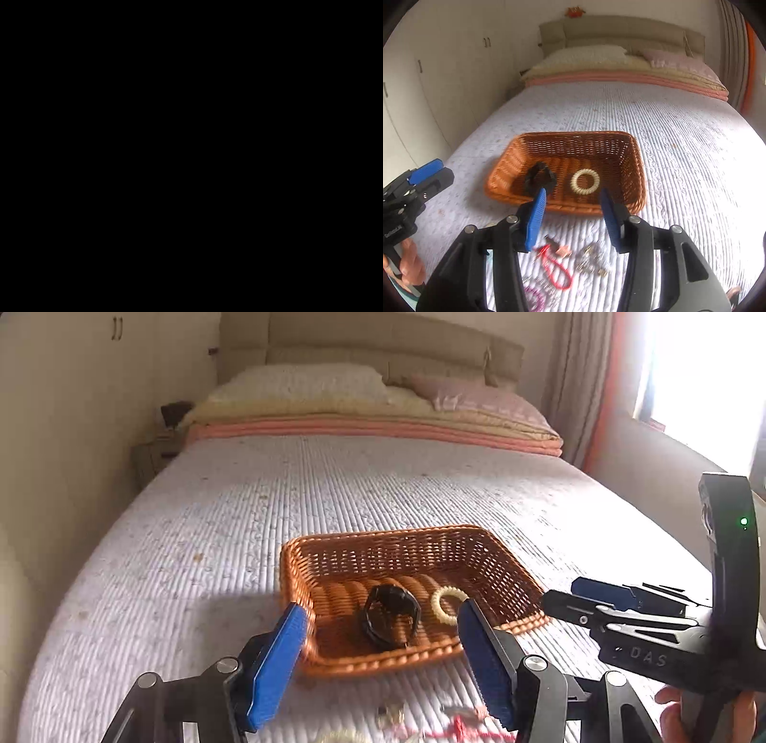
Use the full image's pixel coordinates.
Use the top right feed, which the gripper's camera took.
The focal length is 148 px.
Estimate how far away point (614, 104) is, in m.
0.600
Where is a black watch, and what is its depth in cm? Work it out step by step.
Position in the image: (539, 179)
Edge pixels: (527, 170), (551, 194)
Size in the image = √((551 - 527)² + (194 - 170)²) = 34 px
Physical size ≈ 6.6 cm
Distance from the camera = focal length · physical size / size in the image = 148 · 6.6 / 34 = 28.7 cm
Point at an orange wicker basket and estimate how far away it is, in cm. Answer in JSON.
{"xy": [632, 168], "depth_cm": 25.3}
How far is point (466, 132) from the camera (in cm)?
113.7
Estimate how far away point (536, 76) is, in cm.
100.1
